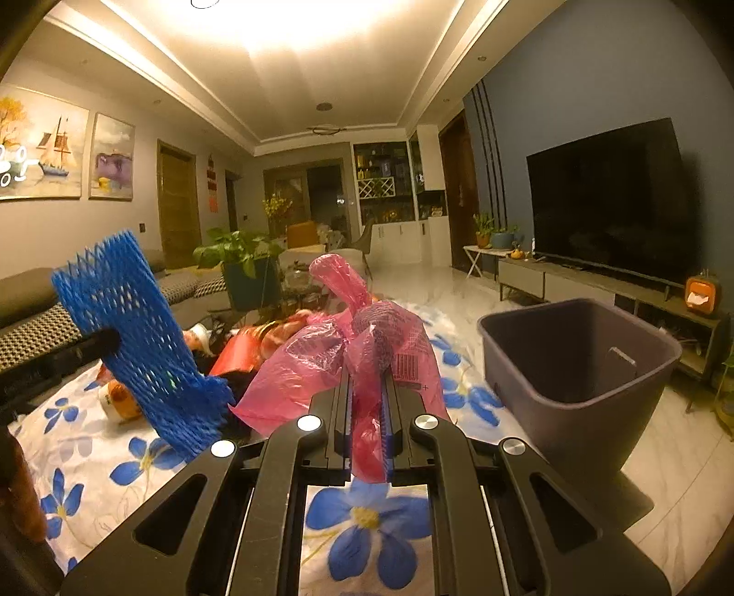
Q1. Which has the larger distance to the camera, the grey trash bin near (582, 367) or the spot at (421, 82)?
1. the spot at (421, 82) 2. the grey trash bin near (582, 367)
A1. 1

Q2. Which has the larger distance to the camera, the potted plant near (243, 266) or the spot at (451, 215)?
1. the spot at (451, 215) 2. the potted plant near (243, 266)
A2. 1

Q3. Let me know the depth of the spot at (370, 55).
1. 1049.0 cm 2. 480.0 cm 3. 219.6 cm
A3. 3

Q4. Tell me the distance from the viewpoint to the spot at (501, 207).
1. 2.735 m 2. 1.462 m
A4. 1

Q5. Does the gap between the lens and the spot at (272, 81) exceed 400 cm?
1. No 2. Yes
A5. 1

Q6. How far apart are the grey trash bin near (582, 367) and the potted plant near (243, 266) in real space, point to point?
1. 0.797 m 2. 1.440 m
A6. 1

